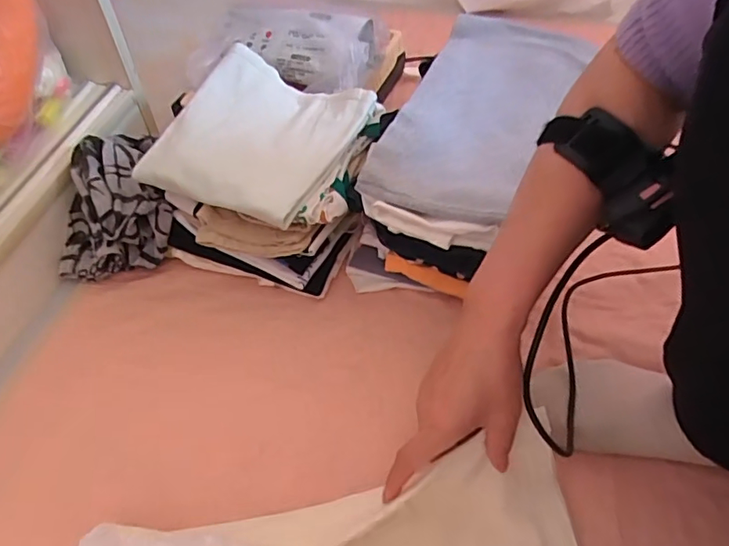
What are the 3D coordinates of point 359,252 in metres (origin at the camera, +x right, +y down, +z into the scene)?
(-0.007, -0.024, 0.610)

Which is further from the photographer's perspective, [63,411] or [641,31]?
[63,411]

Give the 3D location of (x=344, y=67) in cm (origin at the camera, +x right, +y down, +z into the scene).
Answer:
(-2.6, -25.1, 64.9)

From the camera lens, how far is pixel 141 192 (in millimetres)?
563

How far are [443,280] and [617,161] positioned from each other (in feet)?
0.762

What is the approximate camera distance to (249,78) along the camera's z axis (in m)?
0.601

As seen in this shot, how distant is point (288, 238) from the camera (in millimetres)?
522

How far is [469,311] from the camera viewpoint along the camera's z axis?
0.396 meters

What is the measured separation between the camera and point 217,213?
527 mm

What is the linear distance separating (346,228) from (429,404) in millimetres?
261

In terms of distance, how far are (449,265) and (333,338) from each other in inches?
5.60

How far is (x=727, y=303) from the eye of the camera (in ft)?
1.193

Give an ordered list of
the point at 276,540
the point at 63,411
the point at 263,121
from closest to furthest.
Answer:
the point at 276,540 < the point at 63,411 < the point at 263,121

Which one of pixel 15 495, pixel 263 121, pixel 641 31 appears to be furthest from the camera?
pixel 263 121

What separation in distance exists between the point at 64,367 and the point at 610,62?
0.552 m

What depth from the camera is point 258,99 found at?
58.4 centimetres

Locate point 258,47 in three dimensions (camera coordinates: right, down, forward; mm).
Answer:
(-147, -310, 720)

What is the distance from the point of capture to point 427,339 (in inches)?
21.86

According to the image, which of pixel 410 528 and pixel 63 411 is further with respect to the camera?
pixel 63 411

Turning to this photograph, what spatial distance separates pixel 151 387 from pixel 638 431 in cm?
45.1

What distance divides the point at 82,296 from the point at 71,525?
0.255m

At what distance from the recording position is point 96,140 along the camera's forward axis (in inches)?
22.01

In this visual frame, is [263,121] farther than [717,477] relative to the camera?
Yes
